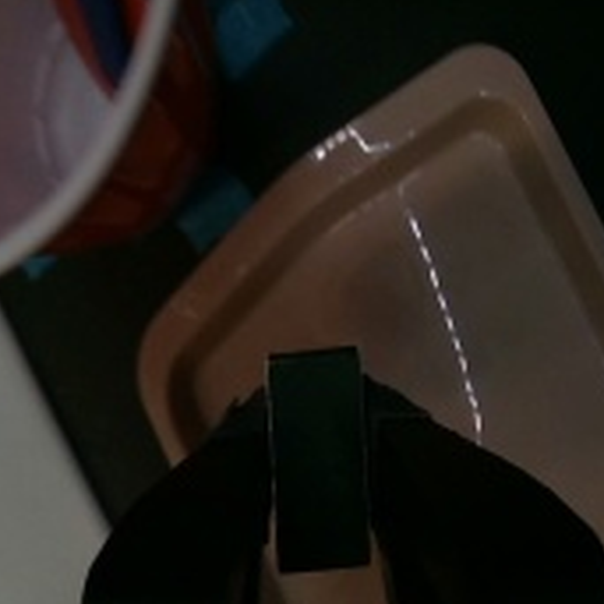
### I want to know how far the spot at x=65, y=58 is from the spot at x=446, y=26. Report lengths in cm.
About 13.2cm.

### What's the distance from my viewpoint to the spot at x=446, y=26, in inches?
About 7.5in.

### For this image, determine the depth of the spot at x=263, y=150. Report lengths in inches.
About 7.7in.

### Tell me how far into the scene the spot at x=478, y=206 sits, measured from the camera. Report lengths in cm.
About 18.6cm.

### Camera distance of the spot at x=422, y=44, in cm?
About 19.1cm.

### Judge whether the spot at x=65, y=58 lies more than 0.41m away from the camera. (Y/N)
N.

